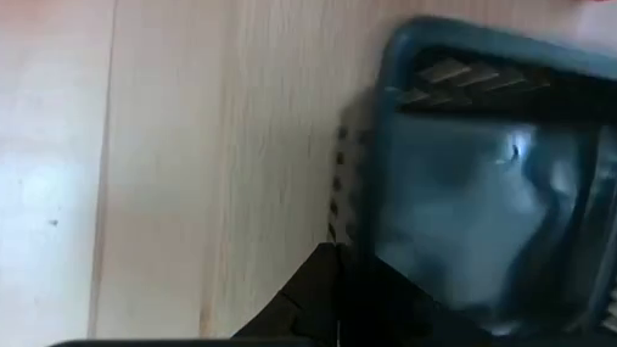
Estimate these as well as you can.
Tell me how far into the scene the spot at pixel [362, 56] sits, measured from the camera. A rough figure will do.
19 cm.
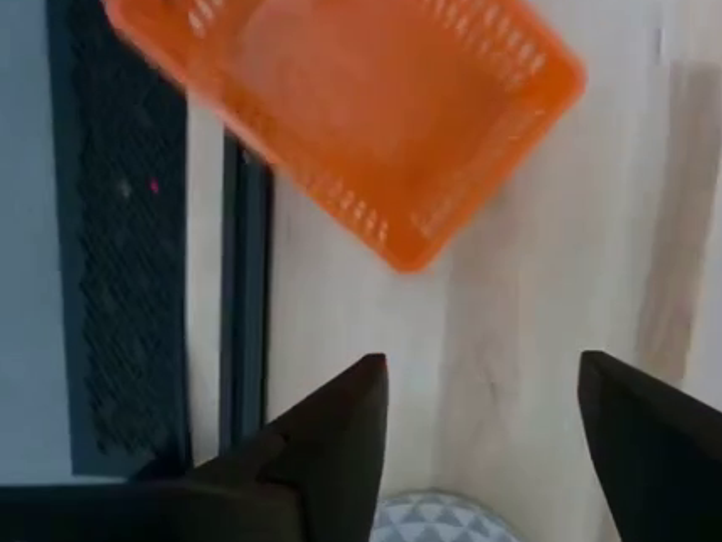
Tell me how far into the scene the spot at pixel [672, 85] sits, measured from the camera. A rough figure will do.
26 cm.
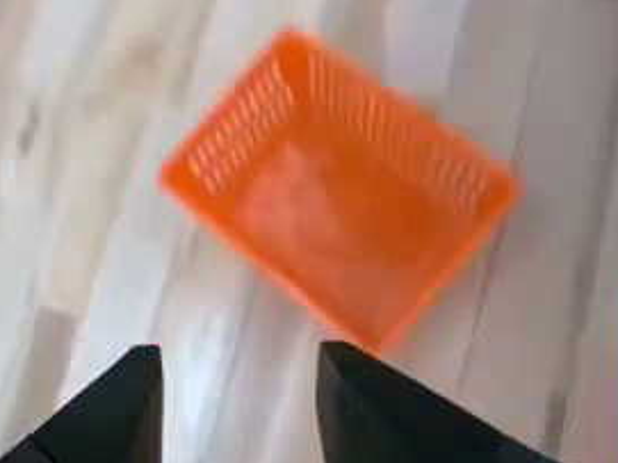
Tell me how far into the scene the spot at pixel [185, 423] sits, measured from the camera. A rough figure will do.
42 cm.
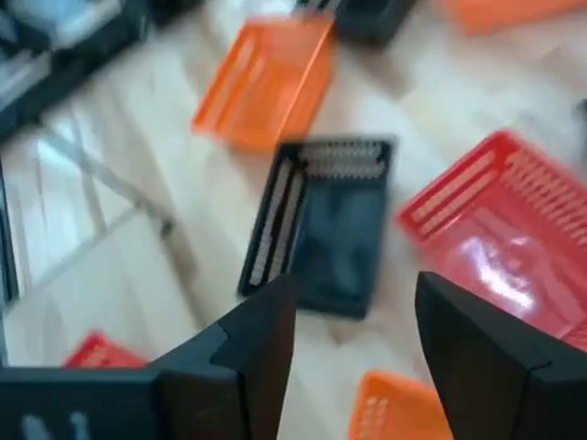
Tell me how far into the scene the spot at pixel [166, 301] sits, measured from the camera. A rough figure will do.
38 cm.
